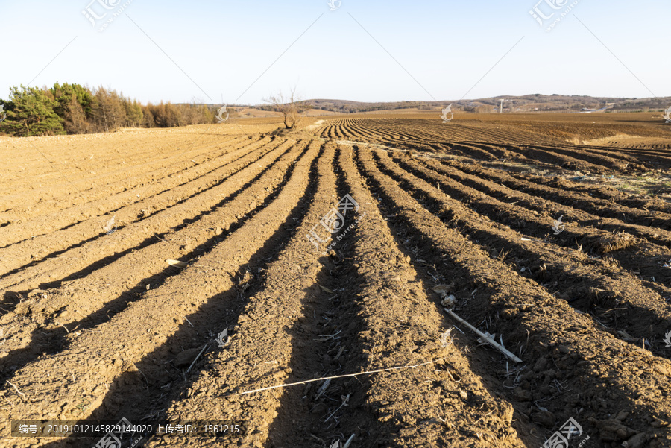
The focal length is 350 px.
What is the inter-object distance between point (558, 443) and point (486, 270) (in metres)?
2.54

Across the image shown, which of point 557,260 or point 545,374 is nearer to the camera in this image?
point 545,374

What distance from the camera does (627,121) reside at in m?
45.9

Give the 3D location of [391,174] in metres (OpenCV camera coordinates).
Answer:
(2.04, -1.78, 12.54)

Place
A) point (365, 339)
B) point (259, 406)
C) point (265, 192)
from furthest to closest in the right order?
point (265, 192)
point (365, 339)
point (259, 406)

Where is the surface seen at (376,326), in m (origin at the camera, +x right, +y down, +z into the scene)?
(0.41, 1.03, 3.46)

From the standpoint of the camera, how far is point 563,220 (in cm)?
702

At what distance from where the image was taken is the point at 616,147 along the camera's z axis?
1864cm

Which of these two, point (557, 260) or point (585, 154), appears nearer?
point (557, 260)

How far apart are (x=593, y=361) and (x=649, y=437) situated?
710 millimetres

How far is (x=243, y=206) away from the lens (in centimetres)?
824

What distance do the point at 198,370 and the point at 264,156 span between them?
14.7 meters

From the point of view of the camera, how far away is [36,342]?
3432 millimetres

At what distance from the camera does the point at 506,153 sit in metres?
17.6

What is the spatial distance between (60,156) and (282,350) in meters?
18.4

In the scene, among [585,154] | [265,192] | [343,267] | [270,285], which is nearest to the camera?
[270,285]

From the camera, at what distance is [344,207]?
8.38 m

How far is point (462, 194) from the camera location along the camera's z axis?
30.6 ft

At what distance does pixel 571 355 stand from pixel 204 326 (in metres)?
3.58

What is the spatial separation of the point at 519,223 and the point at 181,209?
722 cm

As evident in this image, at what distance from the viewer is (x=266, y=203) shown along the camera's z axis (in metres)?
8.87

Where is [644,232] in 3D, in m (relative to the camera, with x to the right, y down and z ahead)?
(5.19, 0.14, 5.82)

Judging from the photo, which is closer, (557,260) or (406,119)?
(557,260)
